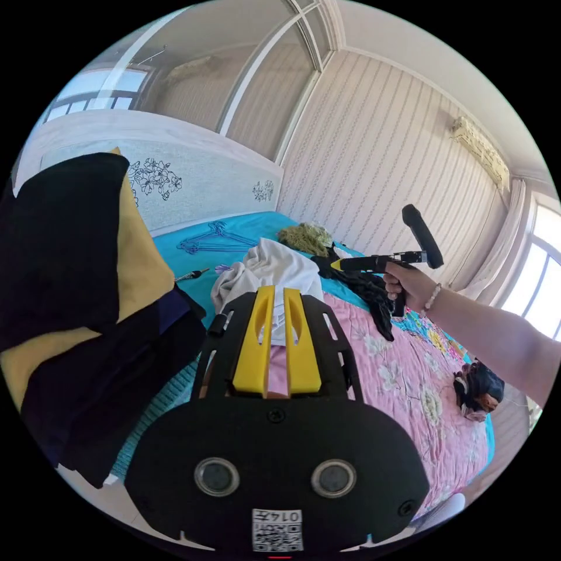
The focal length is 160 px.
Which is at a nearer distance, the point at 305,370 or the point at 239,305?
the point at 305,370

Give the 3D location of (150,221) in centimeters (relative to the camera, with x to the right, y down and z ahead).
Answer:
(-51.4, -25.3, 49.3)

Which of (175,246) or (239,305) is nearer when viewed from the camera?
(239,305)

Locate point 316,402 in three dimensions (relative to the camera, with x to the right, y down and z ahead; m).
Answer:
(0.012, 0.041, 0.049)

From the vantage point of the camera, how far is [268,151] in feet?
4.928

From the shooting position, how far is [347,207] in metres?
1.576

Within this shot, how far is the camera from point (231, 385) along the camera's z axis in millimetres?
61

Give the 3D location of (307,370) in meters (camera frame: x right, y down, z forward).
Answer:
(0.011, 0.037, 0.066)

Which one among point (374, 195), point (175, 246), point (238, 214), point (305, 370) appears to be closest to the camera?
point (305, 370)

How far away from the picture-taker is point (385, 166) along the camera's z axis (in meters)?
1.230

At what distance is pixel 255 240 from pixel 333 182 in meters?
1.231

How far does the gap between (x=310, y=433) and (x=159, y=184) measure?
761 mm

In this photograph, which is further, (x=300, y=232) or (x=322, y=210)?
(x=322, y=210)

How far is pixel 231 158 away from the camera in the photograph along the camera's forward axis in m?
0.751

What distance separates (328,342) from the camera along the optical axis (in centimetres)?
7.8

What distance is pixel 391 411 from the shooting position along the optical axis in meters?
0.345

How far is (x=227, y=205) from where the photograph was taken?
94.2cm

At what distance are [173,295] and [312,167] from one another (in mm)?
1897

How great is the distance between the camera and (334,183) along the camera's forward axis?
59.00 inches

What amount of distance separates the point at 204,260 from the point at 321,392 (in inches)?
26.55

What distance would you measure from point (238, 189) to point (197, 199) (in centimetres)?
38.5

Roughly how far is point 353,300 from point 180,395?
811 millimetres

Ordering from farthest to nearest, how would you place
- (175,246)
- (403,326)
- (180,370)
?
(403,326) → (175,246) → (180,370)
